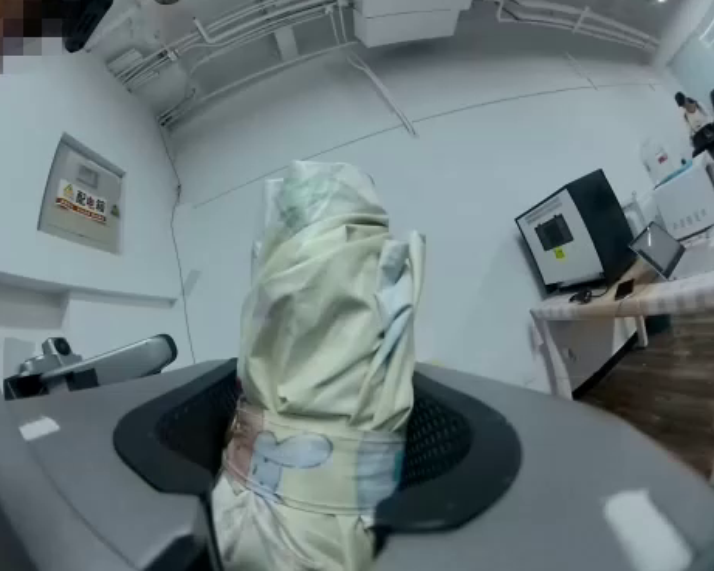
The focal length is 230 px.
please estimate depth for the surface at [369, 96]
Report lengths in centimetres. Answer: From the lens, the surface at [369, 96] is about 145.2 centimetres away.
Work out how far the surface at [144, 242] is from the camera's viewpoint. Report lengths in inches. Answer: The depth of the surface at [144, 242] is 38.5 inches.
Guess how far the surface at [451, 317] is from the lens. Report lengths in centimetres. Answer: Along the camera's viewing axis, the surface at [451, 317] is 126.3 centimetres out.
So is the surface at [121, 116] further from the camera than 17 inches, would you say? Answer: yes
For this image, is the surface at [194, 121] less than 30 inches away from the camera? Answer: no
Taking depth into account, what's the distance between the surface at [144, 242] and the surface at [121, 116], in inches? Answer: distance from the surface at [144, 242] to the surface at [121, 116] is roughly 37.9 inches
